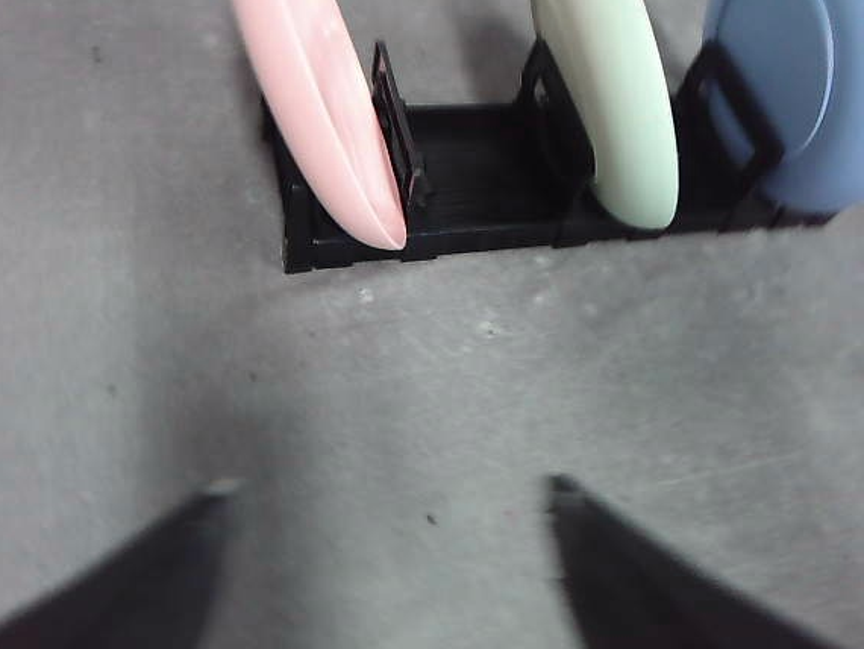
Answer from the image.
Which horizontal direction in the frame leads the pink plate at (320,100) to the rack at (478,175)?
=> right
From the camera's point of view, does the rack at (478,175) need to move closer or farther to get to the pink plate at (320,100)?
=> closer
